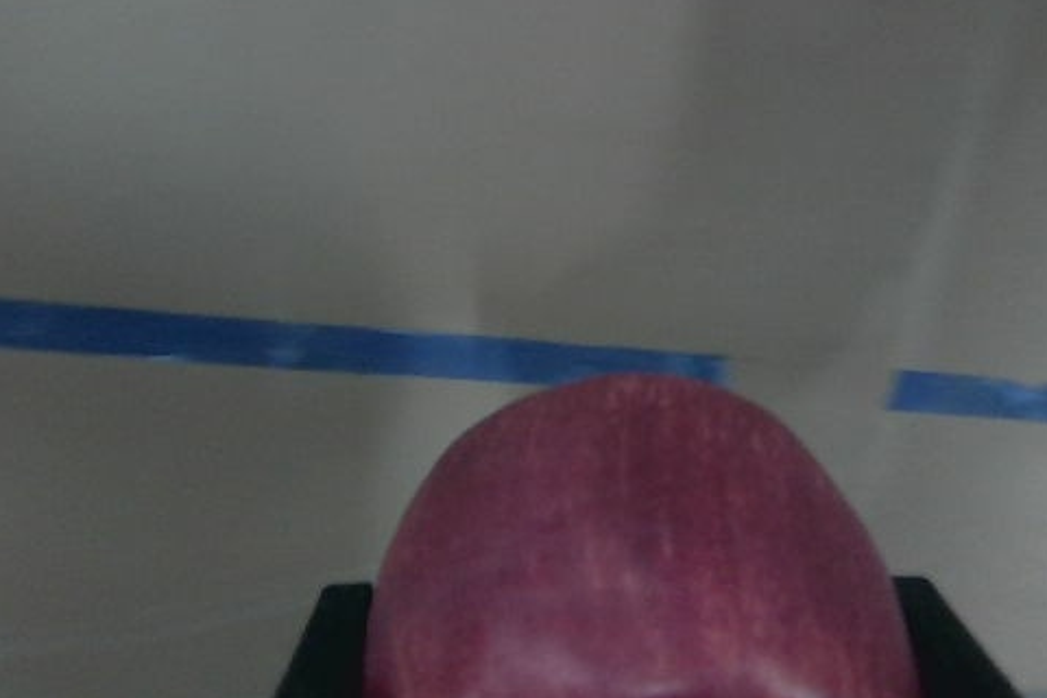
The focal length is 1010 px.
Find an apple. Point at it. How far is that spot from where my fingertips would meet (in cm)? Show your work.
Where the fingertips would meet: at (620, 619), depth ≈ 16.0 cm
Apple: at (631, 585), depth ≈ 13.7 cm
Forward = object depth - fingertip depth = 13.7 - 16.0 = -2.3 cm
Right of the fingertips ≈ 0.0 cm
Down from the fingertips ≈ -1.3 cm
Total distance = √(forward² + right² + down²) = √((-2.3)² + 0.0² + (-1.3)²) = 2.6 cm
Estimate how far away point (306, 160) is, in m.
0.195
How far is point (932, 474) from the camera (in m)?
0.235
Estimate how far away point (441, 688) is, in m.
0.135
